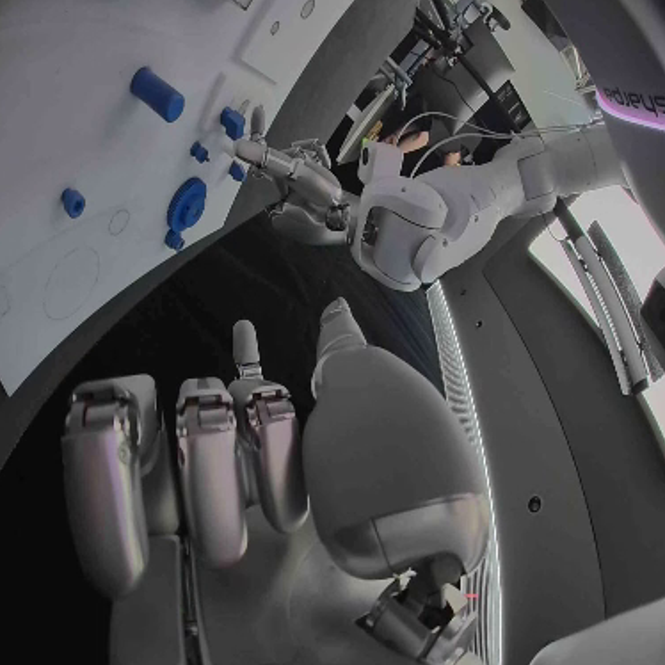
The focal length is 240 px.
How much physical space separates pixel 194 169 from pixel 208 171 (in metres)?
0.033

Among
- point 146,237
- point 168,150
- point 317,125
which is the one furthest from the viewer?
point 317,125

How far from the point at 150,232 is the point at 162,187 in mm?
48

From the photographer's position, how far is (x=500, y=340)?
6.094ft

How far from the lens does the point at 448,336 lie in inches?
95.12

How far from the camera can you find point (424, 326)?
94.92 inches

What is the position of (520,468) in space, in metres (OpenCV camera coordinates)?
(1.262, 0.686, 1.215)

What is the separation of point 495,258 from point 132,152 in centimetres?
305.0

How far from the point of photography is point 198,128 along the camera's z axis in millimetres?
186

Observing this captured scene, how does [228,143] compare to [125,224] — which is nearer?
[125,224]

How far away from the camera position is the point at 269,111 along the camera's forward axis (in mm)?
279

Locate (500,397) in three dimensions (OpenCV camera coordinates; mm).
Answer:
(1336, 383, 1613)

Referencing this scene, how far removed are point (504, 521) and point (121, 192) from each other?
6.295 ft

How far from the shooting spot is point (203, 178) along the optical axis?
0.256 meters

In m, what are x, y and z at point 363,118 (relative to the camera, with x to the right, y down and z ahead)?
(0.234, -1.188, 1.423)

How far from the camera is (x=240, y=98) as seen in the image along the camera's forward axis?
0.664 feet

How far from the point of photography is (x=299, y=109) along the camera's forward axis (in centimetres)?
37.4

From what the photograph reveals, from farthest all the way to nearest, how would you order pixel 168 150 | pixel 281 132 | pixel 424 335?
pixel 424 335 > pixel 281 132 > pixel 168 150

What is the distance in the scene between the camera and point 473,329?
2.202 metres

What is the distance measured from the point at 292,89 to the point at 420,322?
2.296 meters

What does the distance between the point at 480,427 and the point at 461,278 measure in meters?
1.640

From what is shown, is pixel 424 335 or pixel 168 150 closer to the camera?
pixel 168 150

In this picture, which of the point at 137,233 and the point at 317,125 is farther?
the point at 317,125
